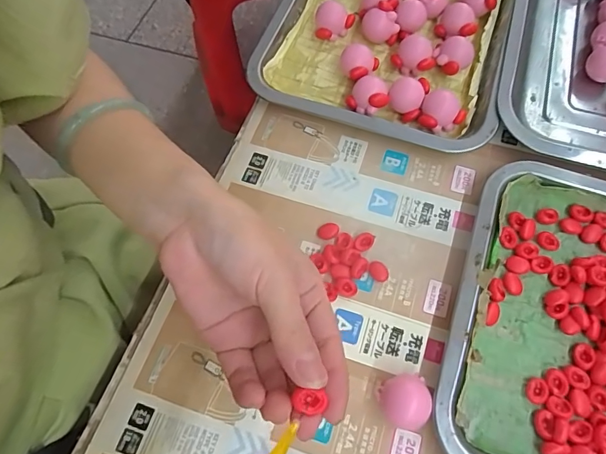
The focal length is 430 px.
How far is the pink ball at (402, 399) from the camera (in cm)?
26.0
